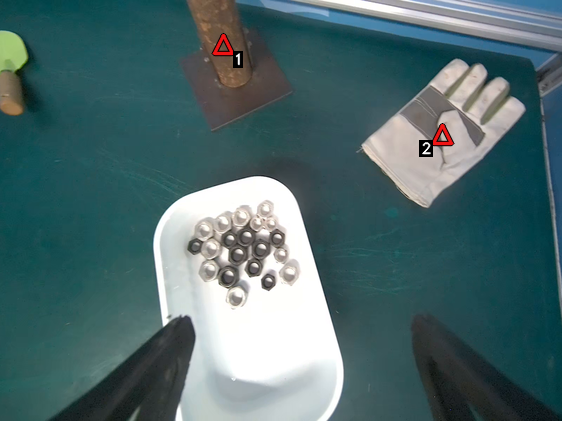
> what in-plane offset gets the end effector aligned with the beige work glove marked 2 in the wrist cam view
0.231 meters right; 0.014 meters up
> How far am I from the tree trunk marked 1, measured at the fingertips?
0.339 meters
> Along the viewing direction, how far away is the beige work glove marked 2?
0.378 meters
